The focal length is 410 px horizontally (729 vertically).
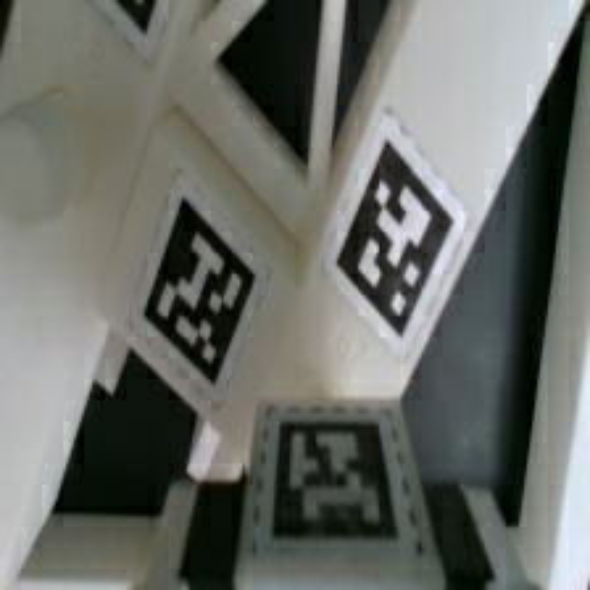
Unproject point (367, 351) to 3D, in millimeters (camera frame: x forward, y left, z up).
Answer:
(107, -17, -9)

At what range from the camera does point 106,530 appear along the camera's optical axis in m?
0.22

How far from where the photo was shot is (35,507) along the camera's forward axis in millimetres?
123

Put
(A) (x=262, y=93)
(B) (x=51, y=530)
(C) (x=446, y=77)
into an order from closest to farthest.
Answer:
(C) (x=446, y=77) < (A) (x=262, y=93) < (B) (x=51, y=530)

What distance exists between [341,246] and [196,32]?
45 millimetres

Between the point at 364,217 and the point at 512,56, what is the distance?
3.8 cm

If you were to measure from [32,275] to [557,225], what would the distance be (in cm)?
21.4

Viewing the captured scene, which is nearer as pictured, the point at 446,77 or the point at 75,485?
the point at 446,77

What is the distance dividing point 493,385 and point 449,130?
0.14 m

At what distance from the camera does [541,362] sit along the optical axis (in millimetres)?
214

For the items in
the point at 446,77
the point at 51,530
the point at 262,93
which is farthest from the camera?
the point at 51,530

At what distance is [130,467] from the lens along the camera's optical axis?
225 millimetres

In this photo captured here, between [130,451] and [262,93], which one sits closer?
[262,93]

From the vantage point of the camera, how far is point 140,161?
100mm

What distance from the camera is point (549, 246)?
0.663 ft

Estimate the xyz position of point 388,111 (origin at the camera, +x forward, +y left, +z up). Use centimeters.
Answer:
(9.6, -2.0, 2.3)

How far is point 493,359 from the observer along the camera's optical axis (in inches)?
8.38

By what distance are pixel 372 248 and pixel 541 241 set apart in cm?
14.1

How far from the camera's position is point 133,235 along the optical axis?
10.1 cm

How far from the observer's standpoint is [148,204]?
0.10m

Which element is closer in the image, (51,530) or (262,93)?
(262,93)

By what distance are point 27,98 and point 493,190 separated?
110mm

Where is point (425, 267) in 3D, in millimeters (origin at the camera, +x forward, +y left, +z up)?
(102, -31, 3)
